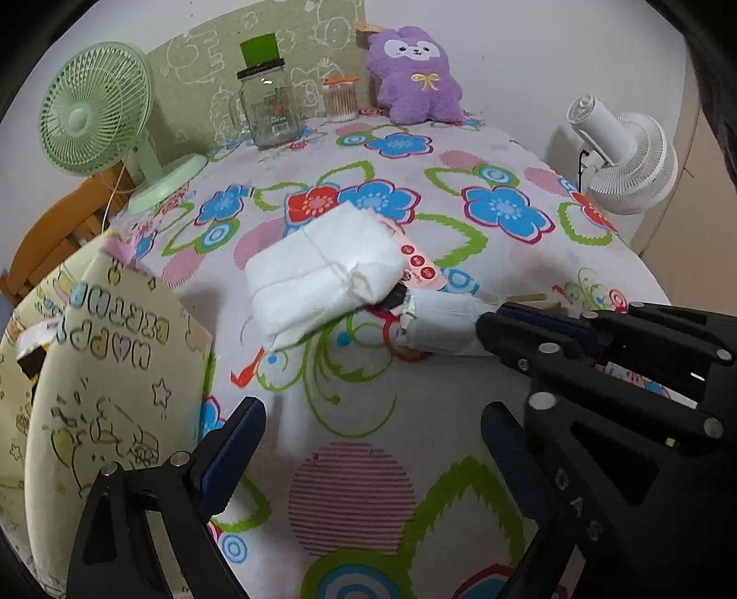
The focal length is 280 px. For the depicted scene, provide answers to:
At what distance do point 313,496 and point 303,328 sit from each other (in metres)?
0.081

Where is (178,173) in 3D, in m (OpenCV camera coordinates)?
(-0.310, -0.240, 0.333)

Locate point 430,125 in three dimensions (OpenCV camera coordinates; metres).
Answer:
(0.088, -0.292, 0.341)

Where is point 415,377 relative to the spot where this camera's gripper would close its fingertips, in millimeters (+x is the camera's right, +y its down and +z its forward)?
(22, -8, 5)

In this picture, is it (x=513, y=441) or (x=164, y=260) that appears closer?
(x=513, y=441)

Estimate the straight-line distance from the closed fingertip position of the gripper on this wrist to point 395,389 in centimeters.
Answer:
1.3

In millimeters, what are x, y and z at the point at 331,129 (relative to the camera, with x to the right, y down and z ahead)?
(-61, -298, 362)

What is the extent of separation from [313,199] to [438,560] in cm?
27.0

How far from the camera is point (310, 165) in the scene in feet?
0.935

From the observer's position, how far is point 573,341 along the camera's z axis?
0.255ft

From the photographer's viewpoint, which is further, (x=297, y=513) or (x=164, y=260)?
(x=164, y=260)

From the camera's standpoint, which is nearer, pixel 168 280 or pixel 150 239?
pixel 168 280

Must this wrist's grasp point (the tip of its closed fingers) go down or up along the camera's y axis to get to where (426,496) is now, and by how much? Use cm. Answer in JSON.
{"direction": "down", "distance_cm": 4.0}

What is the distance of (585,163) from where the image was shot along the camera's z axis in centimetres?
40.3

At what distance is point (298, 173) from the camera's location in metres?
0.275

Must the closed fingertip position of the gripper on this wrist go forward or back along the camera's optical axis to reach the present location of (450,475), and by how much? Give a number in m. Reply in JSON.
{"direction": "back", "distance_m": 0.023}

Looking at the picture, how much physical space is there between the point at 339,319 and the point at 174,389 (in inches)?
3.84

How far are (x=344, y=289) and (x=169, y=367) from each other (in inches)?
3.70

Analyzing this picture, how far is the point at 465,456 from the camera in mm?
111

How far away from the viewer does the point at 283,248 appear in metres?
0.164

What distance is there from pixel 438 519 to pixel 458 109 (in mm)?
486

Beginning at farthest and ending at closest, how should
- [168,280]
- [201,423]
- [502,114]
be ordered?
[502,114] > [168,280] > [201,423]

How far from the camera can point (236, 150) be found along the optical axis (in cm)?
37.9

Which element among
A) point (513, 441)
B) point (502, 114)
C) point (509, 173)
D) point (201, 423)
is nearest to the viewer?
point (513, 441)

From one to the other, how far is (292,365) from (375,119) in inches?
16.59

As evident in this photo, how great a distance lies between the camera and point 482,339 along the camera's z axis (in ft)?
0.401

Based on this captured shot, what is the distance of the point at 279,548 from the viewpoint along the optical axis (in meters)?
0.093
